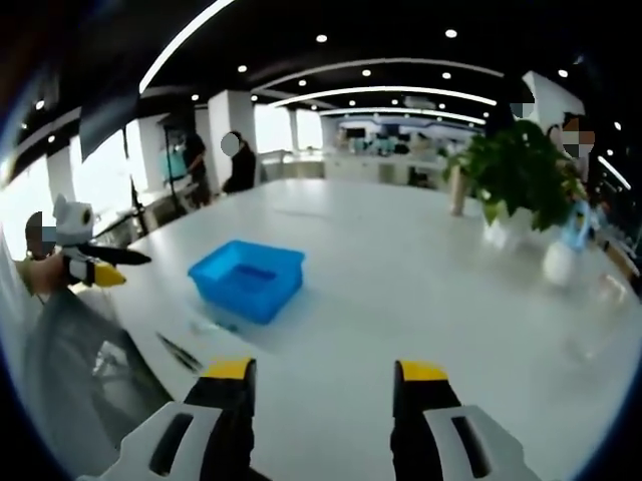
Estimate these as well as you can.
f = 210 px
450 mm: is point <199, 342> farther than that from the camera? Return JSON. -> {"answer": false}
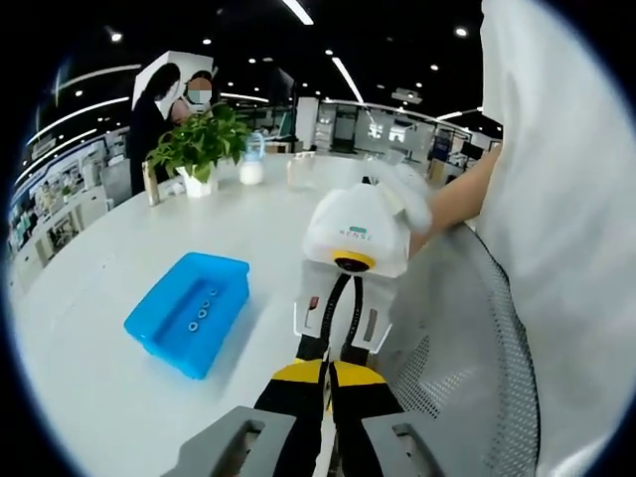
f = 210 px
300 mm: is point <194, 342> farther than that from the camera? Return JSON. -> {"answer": false}
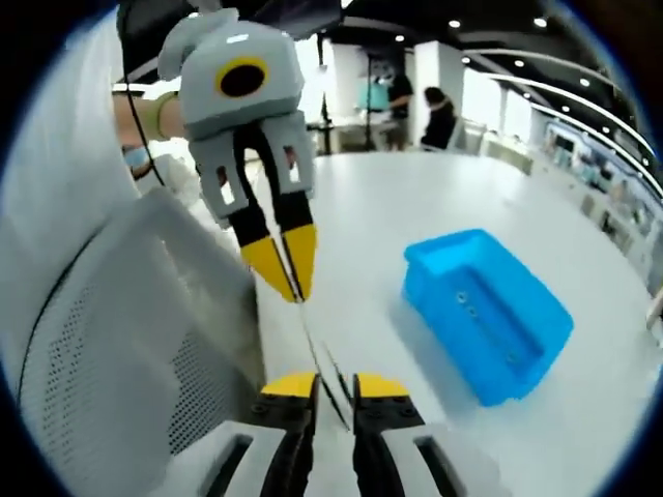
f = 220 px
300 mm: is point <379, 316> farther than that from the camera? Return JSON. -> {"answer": false}
